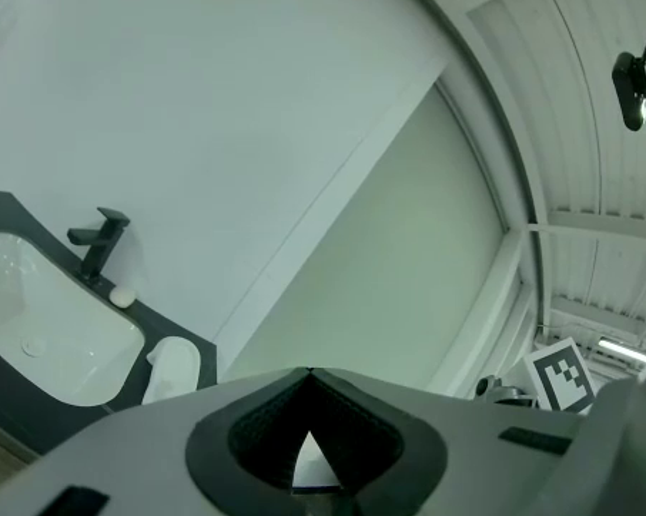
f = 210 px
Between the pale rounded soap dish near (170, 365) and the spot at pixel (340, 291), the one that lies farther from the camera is the spot at pixel (340, 291).
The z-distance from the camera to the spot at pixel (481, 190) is 57 inches.
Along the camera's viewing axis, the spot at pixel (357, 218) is 37 inches out.
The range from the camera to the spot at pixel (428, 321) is 52 inches.
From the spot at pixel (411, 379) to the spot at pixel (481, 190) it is 59 inches.
